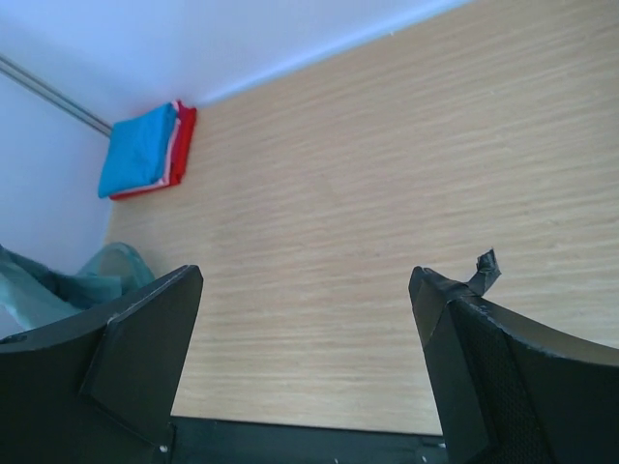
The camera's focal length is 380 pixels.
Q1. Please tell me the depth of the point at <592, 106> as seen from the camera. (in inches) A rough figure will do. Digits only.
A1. 20

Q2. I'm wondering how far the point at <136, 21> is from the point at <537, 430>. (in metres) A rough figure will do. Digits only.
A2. 0.92

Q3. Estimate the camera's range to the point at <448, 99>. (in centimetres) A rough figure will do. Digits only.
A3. 62

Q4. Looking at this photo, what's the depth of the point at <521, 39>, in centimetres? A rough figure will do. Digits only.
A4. 60

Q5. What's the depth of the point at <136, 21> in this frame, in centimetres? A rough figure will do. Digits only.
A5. 76

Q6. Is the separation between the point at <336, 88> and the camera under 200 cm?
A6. Yep

